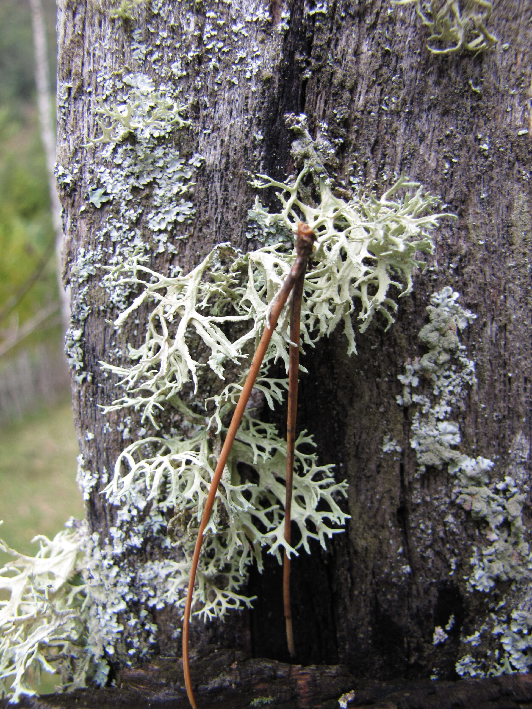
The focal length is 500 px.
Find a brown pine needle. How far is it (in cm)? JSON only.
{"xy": [289, 446], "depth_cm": 9.2}
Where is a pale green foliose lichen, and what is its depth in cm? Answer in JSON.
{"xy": [244, 302], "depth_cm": 10.1}
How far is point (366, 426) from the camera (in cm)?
10.8
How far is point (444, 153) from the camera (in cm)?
10.0
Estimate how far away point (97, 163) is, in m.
0.106
